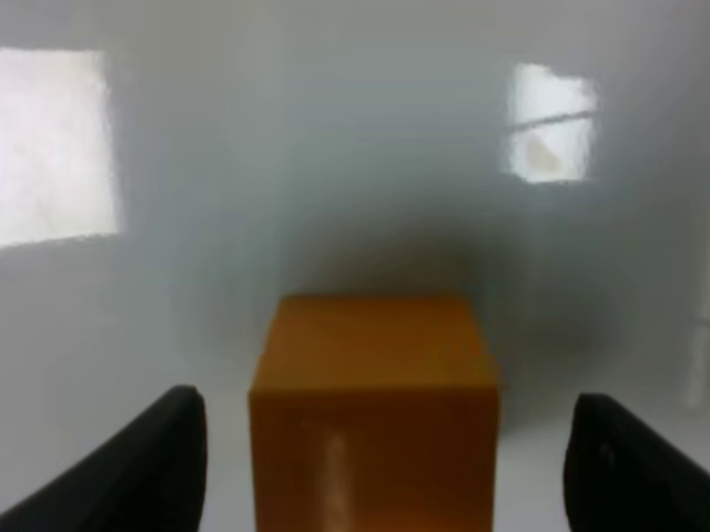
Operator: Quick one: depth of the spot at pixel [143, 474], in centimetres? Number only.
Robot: 9.5
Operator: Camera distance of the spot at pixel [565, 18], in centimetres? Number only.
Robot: 12.6
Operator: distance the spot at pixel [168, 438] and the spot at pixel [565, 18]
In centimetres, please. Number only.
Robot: 10.2
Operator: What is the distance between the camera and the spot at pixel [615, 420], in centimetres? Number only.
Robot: 10.7
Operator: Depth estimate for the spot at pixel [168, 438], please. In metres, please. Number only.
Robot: 0.104
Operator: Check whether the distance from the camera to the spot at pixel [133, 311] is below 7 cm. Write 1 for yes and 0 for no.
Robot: 0
